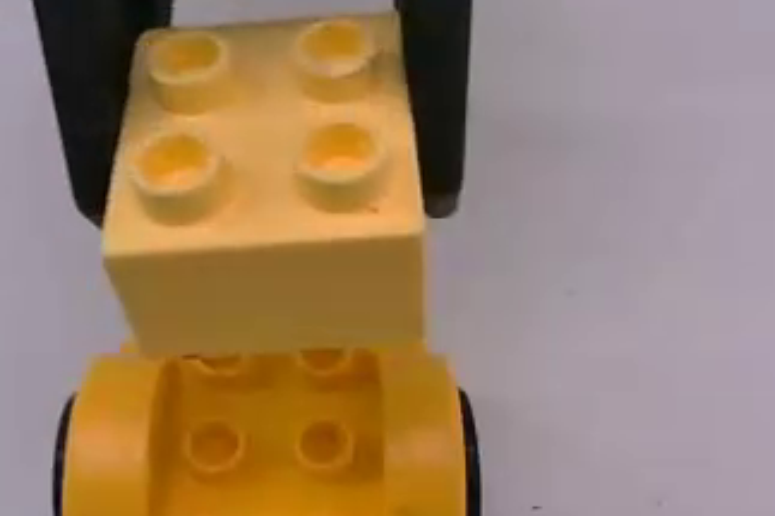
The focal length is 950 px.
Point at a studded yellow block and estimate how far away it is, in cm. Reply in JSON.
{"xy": [265, 200], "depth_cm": 9.4}
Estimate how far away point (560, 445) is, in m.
0.167
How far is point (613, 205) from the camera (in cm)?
20.6
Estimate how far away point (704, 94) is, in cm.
23.1
